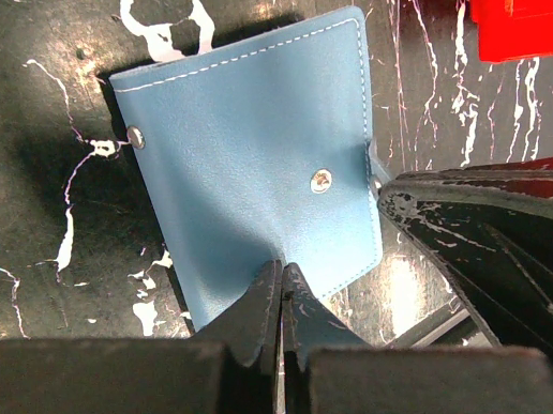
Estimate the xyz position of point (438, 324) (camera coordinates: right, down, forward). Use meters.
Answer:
(0.099, 0.072, 0.250)

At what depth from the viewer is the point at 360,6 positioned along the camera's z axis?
0.15m

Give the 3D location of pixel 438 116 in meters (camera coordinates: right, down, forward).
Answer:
(0.075, -0.042, 0.192)

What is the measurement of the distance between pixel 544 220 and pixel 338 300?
0.12 metres

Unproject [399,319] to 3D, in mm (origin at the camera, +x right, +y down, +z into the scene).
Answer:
(67, 62, 226)

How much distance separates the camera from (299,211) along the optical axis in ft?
0.48

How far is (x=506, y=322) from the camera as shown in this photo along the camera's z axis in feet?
0.37

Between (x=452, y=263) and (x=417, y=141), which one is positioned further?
(x=417, y=141)

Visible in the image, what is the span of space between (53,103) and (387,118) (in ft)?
0.41

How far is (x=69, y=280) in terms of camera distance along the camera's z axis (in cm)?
12.8

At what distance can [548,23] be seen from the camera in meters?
0.14

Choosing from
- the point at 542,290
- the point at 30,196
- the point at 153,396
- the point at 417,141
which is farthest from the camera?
the point at 417,141

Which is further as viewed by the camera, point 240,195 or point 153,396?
point 240,195

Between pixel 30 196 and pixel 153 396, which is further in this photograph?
pixel 30 196

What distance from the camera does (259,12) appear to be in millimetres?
134

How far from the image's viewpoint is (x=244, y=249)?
139mm

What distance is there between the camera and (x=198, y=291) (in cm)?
13.7

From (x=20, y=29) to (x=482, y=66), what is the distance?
0.19 metres

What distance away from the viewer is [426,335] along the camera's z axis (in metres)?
0.25

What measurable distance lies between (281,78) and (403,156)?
0.283 ft

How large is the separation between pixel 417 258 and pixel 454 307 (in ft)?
0.20

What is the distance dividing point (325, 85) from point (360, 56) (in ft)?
0.05

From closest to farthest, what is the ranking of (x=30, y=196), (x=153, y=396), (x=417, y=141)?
(x=153, y=396), (x=30, y=196), (x=417, y=141)
